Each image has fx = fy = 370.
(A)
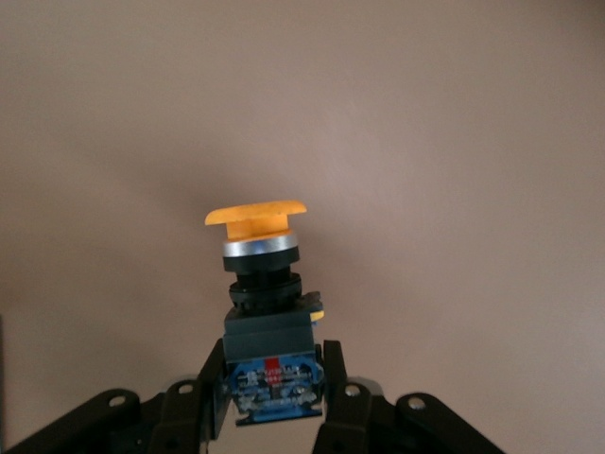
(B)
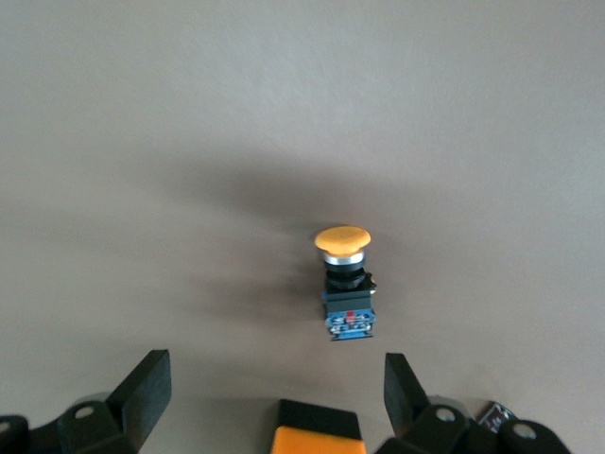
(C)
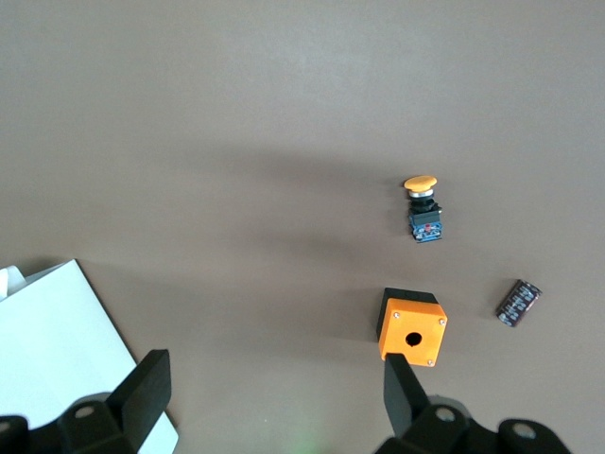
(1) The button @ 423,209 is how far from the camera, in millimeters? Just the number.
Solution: 458
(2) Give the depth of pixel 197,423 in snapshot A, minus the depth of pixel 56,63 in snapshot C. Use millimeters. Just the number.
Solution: -354
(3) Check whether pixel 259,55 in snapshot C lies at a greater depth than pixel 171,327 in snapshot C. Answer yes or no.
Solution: no
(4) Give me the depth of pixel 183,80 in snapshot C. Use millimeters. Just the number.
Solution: 450
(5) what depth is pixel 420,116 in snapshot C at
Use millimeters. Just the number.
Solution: 447
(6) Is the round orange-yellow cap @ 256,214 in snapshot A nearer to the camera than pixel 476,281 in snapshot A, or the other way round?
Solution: round orange-yellow cap @ 256,214 in snapshot A
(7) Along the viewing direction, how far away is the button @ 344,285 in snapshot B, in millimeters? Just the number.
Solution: 263
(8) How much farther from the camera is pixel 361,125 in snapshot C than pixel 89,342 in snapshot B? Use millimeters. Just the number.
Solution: 152
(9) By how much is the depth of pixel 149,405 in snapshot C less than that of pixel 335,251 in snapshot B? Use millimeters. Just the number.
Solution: 129
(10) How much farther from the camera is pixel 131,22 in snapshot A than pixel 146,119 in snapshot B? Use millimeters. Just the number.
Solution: 79
